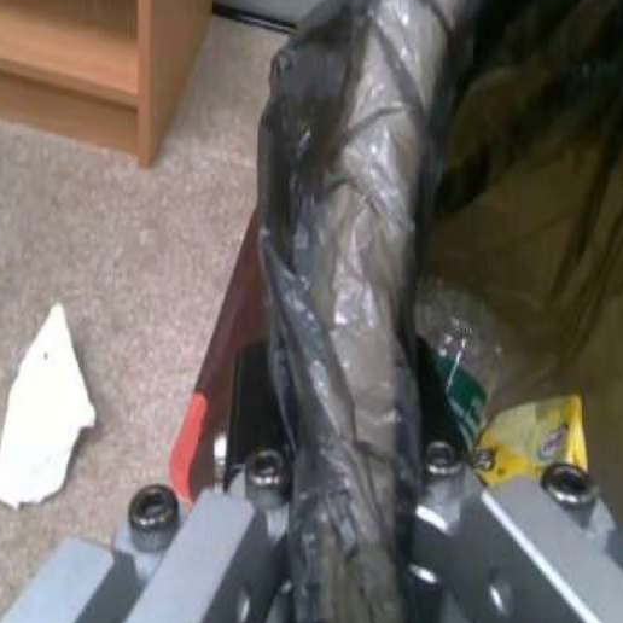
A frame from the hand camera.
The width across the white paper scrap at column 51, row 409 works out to 6.7 centimeters.
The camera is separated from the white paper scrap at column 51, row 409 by 45.9 centimeters.
